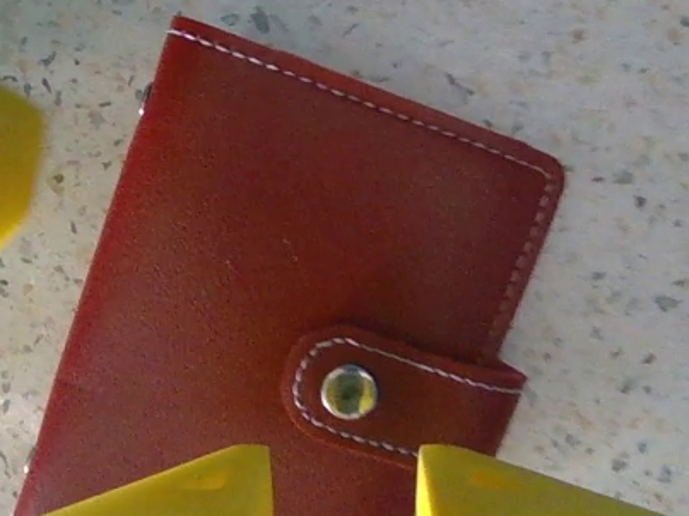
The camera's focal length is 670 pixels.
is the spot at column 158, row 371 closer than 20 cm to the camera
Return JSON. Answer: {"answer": true}
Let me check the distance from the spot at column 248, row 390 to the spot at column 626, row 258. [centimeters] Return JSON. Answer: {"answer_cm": 7.8}
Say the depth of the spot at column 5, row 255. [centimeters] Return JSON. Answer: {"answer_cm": 13.5}
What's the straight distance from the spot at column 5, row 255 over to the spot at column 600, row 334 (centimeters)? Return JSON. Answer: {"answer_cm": 12.2}
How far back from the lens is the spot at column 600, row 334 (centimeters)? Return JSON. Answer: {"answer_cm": 13.6}
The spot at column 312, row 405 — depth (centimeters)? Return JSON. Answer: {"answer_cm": 12.0}
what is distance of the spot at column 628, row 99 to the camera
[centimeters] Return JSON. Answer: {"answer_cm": 12.9}
